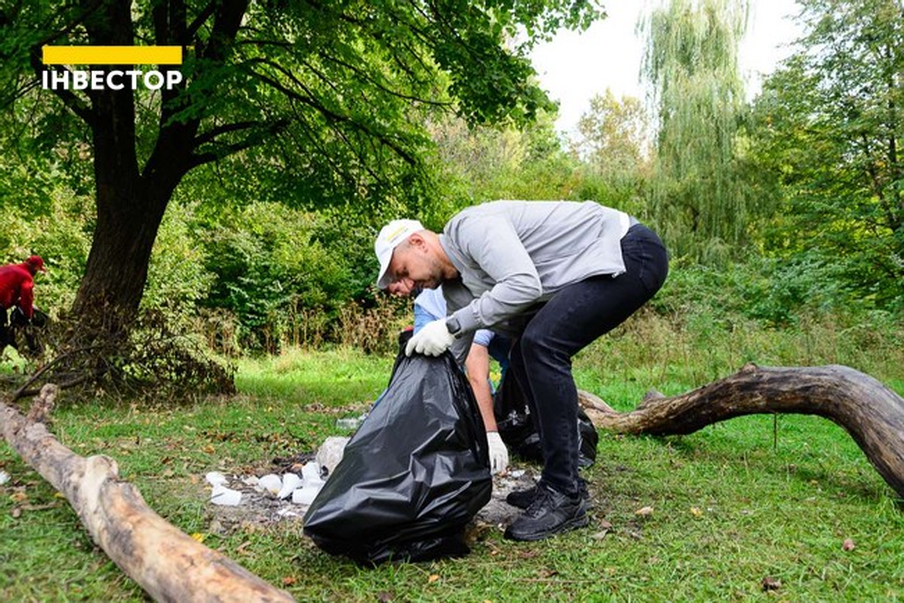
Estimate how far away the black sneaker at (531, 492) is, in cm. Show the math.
Edge pixels: (506, 496), (589, 493)
True size across the view ≈ 37.1 cm
Size in the image = √((589 − 506)² + (496 − 493)²) = 83 px
Focal length ≈ 690 px
Depth = focal length × true size / size in the image = 690 × 37.1 / 83 = 308.4 cm
